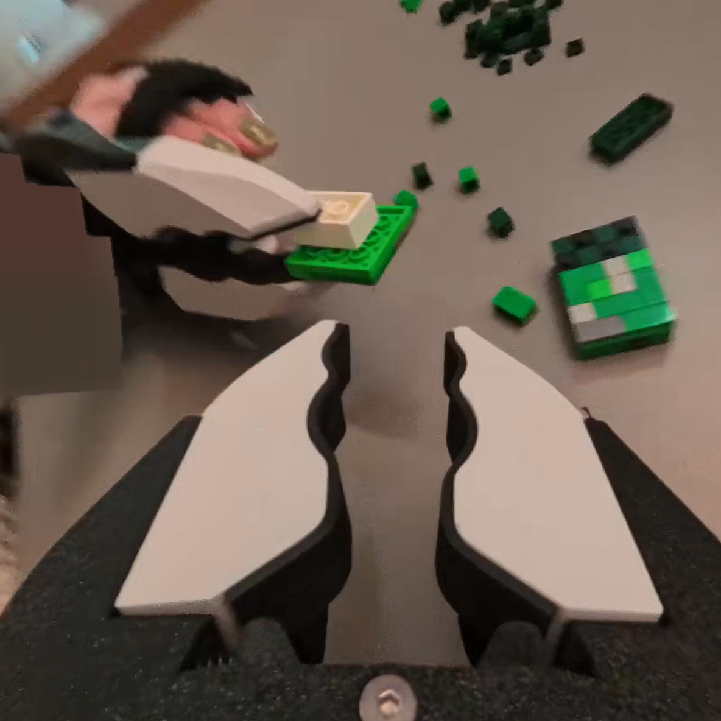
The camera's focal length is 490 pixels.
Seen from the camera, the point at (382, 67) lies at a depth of 32 cm.
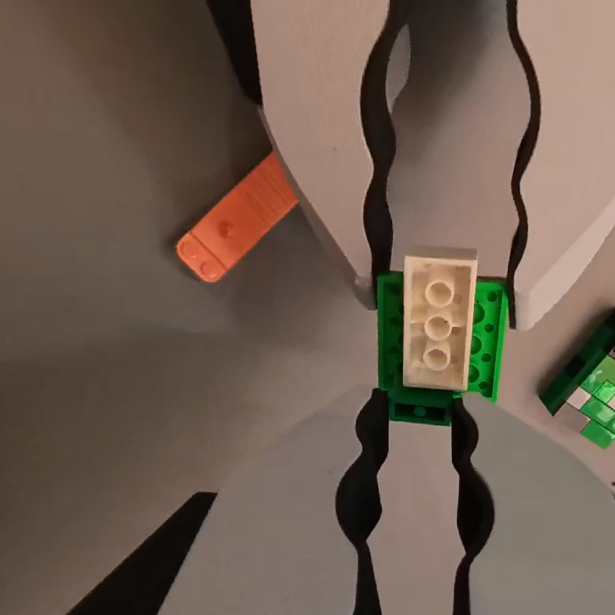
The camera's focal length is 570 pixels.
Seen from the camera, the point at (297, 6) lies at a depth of 12 cm.
